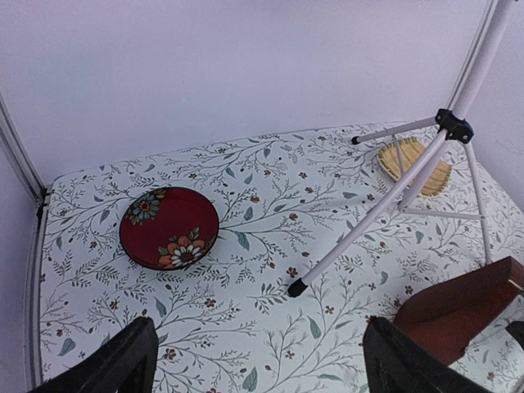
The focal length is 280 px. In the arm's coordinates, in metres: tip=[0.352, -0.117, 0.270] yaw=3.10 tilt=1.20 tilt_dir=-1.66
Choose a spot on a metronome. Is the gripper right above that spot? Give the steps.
Metronome: at (458, 307)
Where the gripper would land: (237, 384)
Gap right in the image ≈ 0.237 m
Gap up in the image ≈ 0.045 m
Image right, in the arm's axes = (cos(yaw), sin(yaw)) = (cos(3.10), sin(3.10)) = (-0.999, 0.042)
Image up, in the arm's axes = (-sin(yaw), cos(yaw)) = (-0.042, -0.999)
Move = gap right · image right + gap up · image up = 0.237 · (-0.999, 0.042) + 0.045 · (-0.042, -0.999) = (-0.239, -0.035) m
Target = tip + move = (0.352, -0.117) + (-0.239, -0.035) = (0.113, -0.152) m
Distance to move = √((-0.239)² + (-0.035)²) = 0.242 m
Lined up (within 0.02 m)? 0.242 ≥ 0.02, so no
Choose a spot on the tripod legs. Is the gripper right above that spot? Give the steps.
Tripod legs: at (385, 205)
Where the gripper would land: (237, 384)
Gap right in the image ≈ 0.174 m
Gap up in the image ≈ 0.190 m
Image right, in the arm's axes = (cos(yaw), sin(yaw)) = (cos(3.10), sin(3.10)) = (-0.999, 0.042)
Image up, in the arm's axes = (-sin(yaw), cos(yaw)) = (-0.042, -0.999)
Move = gap right · image right + gap up · image up = 0.174 · (-0.999, 0.042) + 0.190 · (-0.042, -0.999) = (-0.182, -0.183) m
Target = tip + move = (0.352, -0.117) + (-0.182, -0.183) = (0.170, -0.300) m
Distance to move = √((-0.182)² + (-0.183)²) = 0.258 m
Lined up (within 0.02 m)? 0.258 ≥ 0.02, so no
